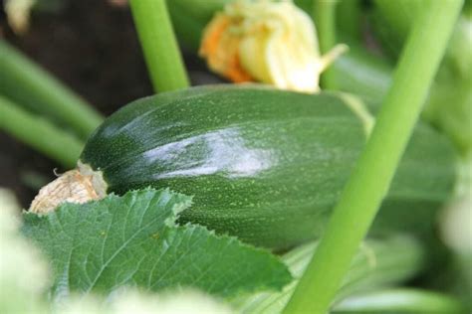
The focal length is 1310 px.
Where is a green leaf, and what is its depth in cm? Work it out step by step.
Location: (146, 248)
Edge pixels: (23, 231), (286, 268)
Apparent span = sqrt((286 - 23)**2 + (268 - 231)**2) = 266 px
Real span ~ 11.2 cm
Depth = focal length * real span / apparent span = 1310 * 11.2 / 266 = 55.2 cm
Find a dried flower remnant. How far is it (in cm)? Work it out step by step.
Location: (70, 189)
Edge pixels: (31, 204), (102, 177)
Apparent span = sqrt((102 - 31)**2 + (204 - 177)**2) = 76 px
Real span ~ 3.6 cm
Depth = focal length * real span / apparent span = 1310 * 3.6 / 76 = 62.1 cm
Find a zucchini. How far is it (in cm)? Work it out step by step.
Location: (258, 160)
Edge pixels: (88, 142), (452, 178)
Apparent span = sqrt((452 - 88)**2 + (178 - 142)**2) = 366 px
Real span ~ 18.7 cm
Depth = focal length * real span / apparent span = 1310 * 18.7 / 366 = 66.9 cm
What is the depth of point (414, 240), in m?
0.841
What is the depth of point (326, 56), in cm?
77.8
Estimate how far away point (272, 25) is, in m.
0.751
